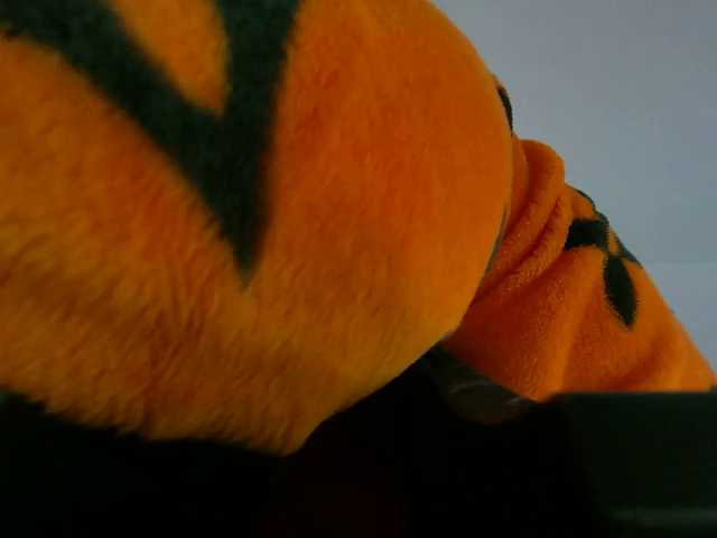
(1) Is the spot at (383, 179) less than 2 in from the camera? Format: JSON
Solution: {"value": false}
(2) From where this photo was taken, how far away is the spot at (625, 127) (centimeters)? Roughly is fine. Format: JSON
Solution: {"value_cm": 52}
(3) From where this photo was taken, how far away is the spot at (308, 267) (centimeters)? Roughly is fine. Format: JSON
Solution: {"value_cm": 7}
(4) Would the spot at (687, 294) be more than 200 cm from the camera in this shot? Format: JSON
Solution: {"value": false}
